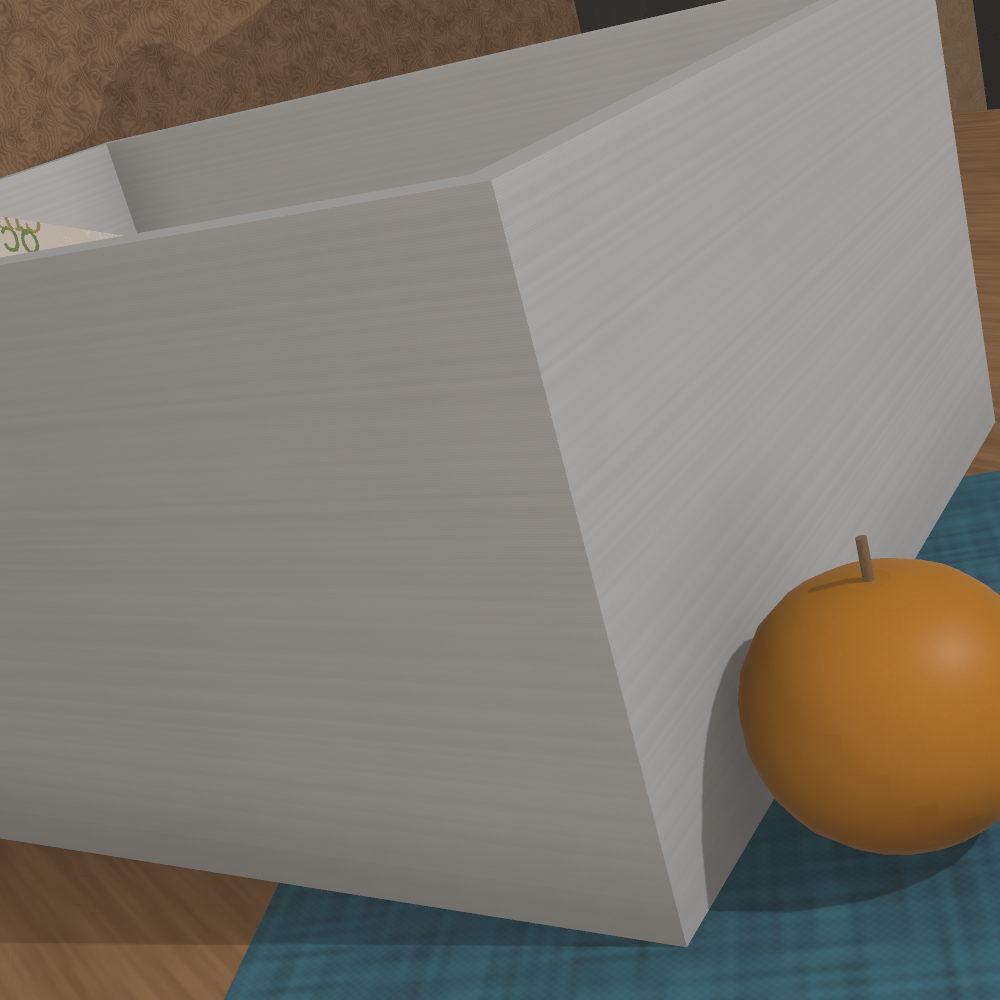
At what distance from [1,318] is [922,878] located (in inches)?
9.61

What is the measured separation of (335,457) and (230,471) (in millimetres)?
31

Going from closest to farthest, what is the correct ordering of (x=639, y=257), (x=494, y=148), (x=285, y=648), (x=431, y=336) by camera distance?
(x=431, y=336)
(x=639, y=257)
(x=285, y=648)
(x=494, y=148)

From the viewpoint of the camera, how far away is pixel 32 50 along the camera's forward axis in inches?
40.32

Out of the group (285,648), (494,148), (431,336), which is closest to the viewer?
(431,336)

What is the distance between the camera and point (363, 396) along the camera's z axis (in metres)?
0.294

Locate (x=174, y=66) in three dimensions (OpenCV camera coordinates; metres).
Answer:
(-0.243, -0.323, 1.082)

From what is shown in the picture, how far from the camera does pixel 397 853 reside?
0.351 meters

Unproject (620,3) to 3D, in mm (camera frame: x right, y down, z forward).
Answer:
(59, -243, 710)

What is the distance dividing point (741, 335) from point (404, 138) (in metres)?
0.299

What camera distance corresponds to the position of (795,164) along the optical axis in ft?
1.248

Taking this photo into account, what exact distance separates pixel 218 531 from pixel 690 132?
0.461 feet

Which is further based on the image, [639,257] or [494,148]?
[494,148]

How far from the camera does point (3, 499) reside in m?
0.367

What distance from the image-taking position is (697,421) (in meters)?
0.327

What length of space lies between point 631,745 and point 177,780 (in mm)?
142

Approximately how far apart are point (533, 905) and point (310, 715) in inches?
2.69

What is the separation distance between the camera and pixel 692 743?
0.320 meters

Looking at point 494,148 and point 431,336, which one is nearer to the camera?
point 431,336

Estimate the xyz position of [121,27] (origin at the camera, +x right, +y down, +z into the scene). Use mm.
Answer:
(-275, -344, 1056)

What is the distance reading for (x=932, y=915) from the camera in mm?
305

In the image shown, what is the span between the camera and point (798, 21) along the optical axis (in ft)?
1.262
